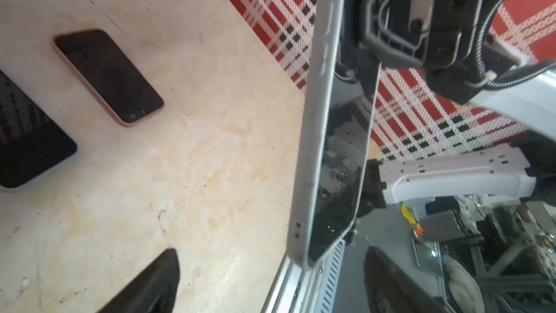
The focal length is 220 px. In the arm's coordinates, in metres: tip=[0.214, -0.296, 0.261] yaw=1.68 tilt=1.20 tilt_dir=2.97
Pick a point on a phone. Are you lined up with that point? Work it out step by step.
Phone: pixel (327, 144)
Where the gripper would land if lowered vertically: (270, 263)
Offset right in the picture ≈ -0.001 m
Offset up in the picture ≈ 0.033 m
Picture right, in the arm's axes = (cos(yaw), sin(yaw)) = (cos(1.68), sin(1.68)) = (-0.109, 0.994)
Picture up, in the arm's axes = (-sin(yaw), cos(yaw)) = (-0.994, -0.109)
Move = offset right × picture right + offset up × picture up = -0.001 × (-0.109, 0.994) + 0.033 × (-0.994, -0.109) = (-0.033, -0.005) m
Target = tip + move = (0.214, -0.296) + (-0.033, -0.005) = (0.181, -0.301) m
Distance to move = √((-0.033)² + (-0.005)²) = 0.033 m
Lined up (within 0.02 m)? 0.033 ≥ 0.02, so no
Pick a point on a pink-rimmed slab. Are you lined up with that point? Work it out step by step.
Pink-rimmed slab: pixel (109, 76)
Where the gripper would land if lowered vertically: (270, 263)
Offset right in the picture ≈ -0.131 m
Offset up in the picture ≈ 0.245 m
Picture right, in the arm's axes = (cos(yaw), sin(yaw)) = (cos(1.68), sin(1.68)) = (-0.109, 0.994)
Picture up, in the arm's axes = (-sin(yaw), cos(yaw)) = (-0.994, -0.109)
Move = offset right × picture right + offset up × picture up = -0.131 × (-0.109, 0.994) + 0.245 × (-0.994, -0.109) = (-0.229, -0.157) m
Target = tip + move = (0.214, -0.296) + (-0.229, -0.157) = (-0.015, -0.453) m
Distance to move = √((-0.229)² + (-0.157)²) = 0.278 m
Lined up (within 0.02 m)? 0.278 ≥ 0.02, so no
